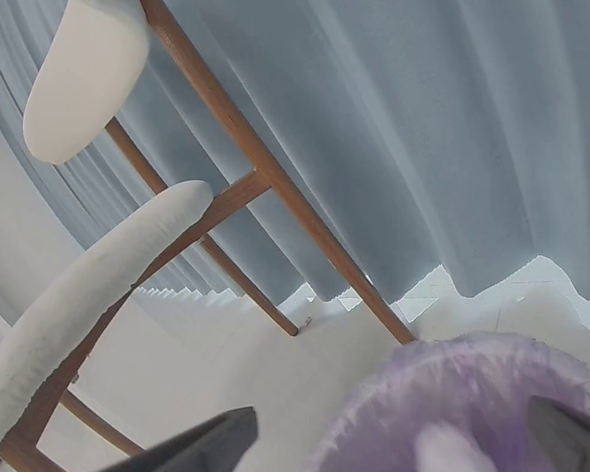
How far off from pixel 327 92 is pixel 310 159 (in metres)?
0.108

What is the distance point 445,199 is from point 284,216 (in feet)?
1.024

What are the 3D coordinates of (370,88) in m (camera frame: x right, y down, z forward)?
(0.082, -0.178, 0.349)

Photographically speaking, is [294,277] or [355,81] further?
[294,277]

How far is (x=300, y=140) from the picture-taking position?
496mm

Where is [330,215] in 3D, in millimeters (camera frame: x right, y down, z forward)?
(59, -36, 540)

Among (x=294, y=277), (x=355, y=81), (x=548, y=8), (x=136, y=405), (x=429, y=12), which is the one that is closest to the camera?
(x=548, y=8)

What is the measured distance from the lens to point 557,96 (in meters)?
0.213

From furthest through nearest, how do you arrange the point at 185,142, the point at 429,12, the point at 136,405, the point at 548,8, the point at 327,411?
the point at 136,405
the point at 185,142
the point at 327,411
the point at 429,12
the point at 548,8

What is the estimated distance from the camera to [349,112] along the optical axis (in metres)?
0.453

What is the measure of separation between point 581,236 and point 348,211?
1.205 feet

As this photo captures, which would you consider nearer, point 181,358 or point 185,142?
point 185,142

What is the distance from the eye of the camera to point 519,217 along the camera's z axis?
38.6 cm

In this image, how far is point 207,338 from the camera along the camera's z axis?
3.398ft

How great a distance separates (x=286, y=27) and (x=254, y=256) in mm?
505

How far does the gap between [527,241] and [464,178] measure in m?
0.169

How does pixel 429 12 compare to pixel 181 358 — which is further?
pixel 181 358

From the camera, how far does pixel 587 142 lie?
0.702 ft

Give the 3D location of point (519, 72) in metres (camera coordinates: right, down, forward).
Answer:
(0.219, -0.178, 0.246)

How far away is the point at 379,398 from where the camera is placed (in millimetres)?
208

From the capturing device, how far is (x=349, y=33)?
32.3 cm

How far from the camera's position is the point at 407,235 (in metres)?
0.539

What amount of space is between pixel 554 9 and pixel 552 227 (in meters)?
0.284
